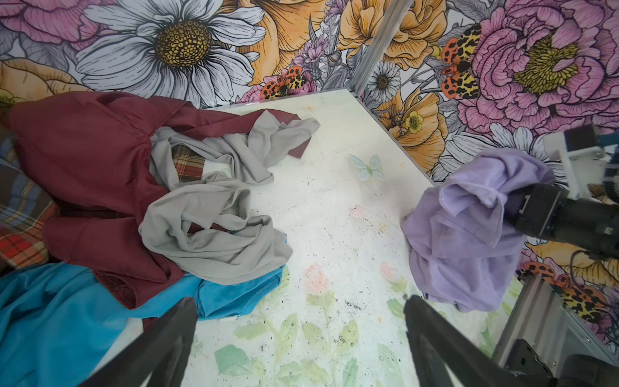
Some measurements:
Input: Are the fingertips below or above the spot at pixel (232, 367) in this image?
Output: above
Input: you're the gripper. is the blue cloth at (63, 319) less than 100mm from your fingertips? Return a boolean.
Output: false
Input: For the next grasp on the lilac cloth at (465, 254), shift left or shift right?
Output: right
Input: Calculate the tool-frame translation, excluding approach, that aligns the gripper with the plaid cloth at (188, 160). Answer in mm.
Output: 215 left / 59 down
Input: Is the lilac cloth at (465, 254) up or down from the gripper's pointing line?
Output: down
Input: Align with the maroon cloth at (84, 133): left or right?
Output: left
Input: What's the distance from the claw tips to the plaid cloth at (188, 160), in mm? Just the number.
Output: 405
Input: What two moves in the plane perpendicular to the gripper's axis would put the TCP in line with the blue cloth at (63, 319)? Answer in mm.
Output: 243 left / 126 down
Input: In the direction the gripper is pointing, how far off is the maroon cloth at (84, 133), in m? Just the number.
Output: 0.237
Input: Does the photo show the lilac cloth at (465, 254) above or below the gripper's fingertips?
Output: above
